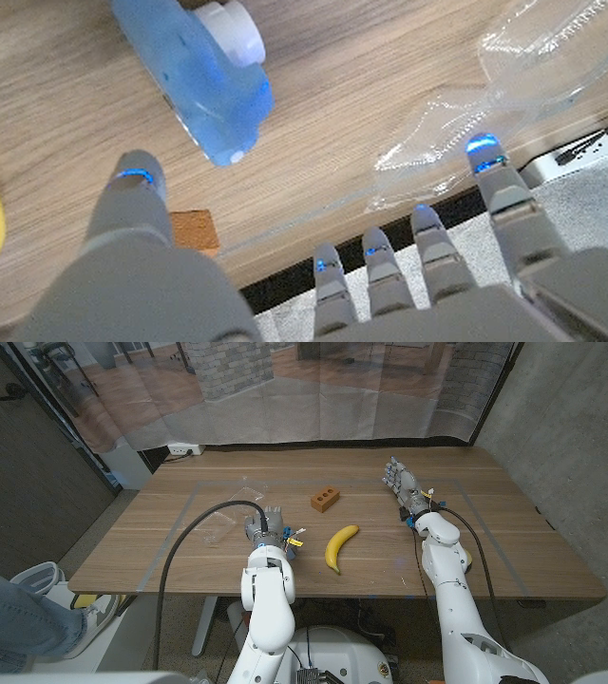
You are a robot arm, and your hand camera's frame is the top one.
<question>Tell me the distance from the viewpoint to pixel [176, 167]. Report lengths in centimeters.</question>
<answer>27.1 cm</answer>
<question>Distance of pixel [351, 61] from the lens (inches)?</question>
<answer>9.8 in</answer>
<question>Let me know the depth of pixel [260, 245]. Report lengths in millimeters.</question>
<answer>502 mm</answer>
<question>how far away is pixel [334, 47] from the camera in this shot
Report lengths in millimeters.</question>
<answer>233 mm</answer>
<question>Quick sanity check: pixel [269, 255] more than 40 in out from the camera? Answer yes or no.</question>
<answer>no</answer>
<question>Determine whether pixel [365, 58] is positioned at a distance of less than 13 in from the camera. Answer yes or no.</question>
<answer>yes</answer>
